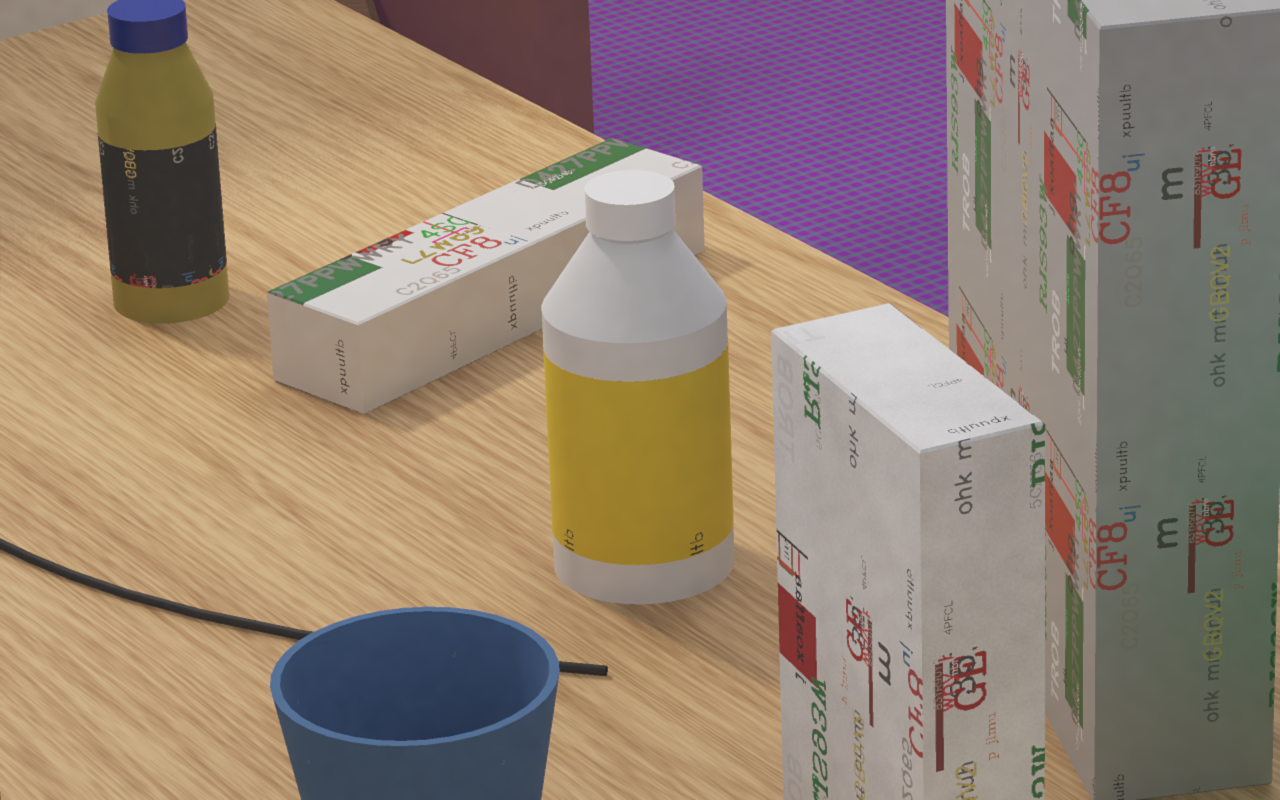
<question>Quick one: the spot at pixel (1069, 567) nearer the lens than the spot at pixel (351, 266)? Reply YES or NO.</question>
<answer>YES</answer>
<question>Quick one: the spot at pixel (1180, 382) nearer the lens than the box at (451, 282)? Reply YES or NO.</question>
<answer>YES</answer>
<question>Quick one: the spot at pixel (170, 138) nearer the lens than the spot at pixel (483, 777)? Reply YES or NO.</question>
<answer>NO</answer>
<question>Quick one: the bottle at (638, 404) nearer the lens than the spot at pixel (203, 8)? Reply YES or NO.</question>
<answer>YES</answer>
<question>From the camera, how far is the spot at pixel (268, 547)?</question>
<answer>163 centimeters</answer>
